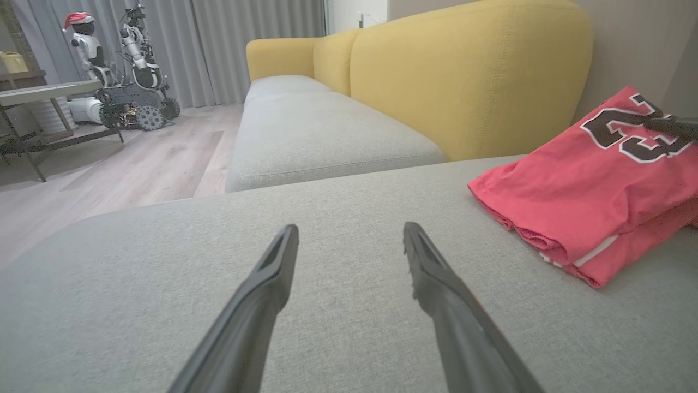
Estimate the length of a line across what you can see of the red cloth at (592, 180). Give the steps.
True span ≈ 14.6 cm
Edge pixels: (560, 134), (643, 253)
Apparent span = sqrt((643 - 560)^2 + (253 - 134)^2) = 145 px
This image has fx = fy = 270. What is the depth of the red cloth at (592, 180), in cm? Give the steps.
Depth = focal length * true span / apparent span = 270 * 14.6 / 145 = 27.2 cm
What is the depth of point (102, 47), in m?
2.60
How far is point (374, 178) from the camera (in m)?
0.45
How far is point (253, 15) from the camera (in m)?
2.92
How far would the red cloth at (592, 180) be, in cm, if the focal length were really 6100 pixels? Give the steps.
Depth = focal length * true span / apparent span = 6100 * 14.6 / 145 = 614.2 cm
